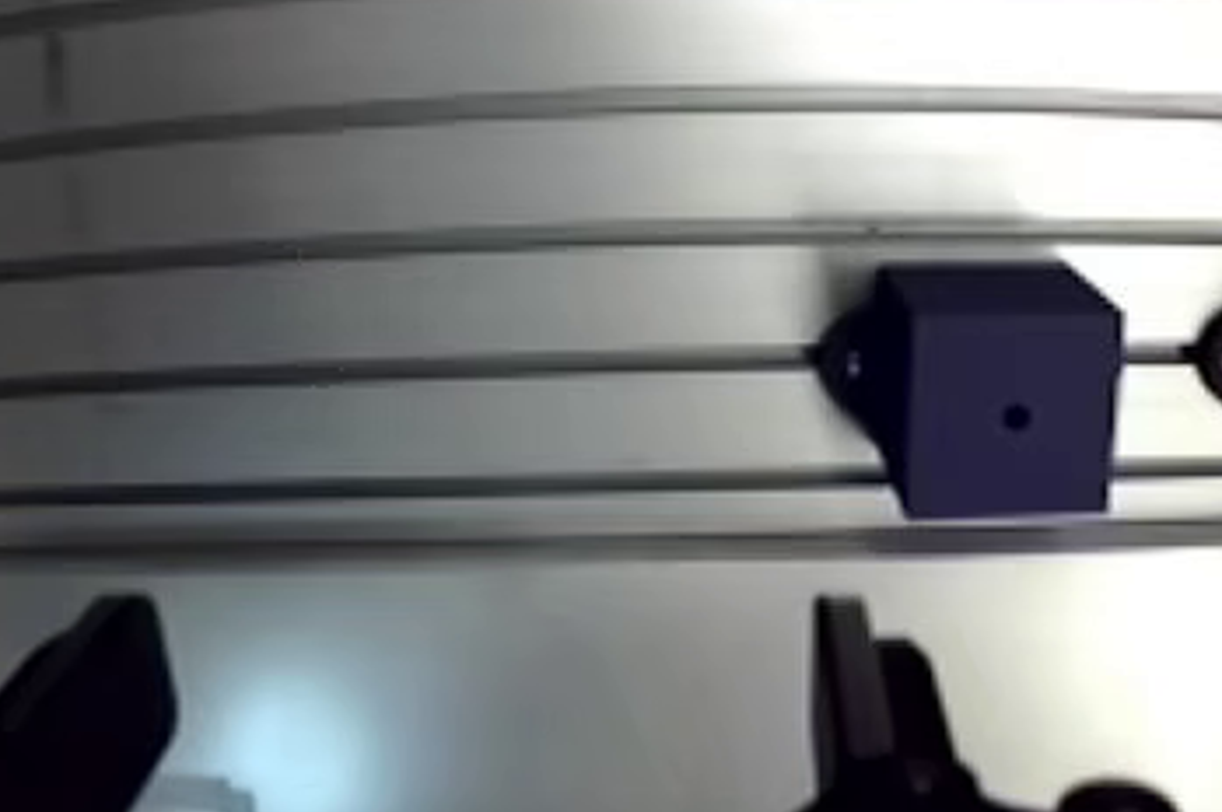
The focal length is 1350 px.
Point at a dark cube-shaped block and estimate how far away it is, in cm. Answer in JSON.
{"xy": [992, 337], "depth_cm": 44.2}
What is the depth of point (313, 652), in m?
0.547
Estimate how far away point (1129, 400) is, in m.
0.526
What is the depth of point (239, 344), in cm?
50.5
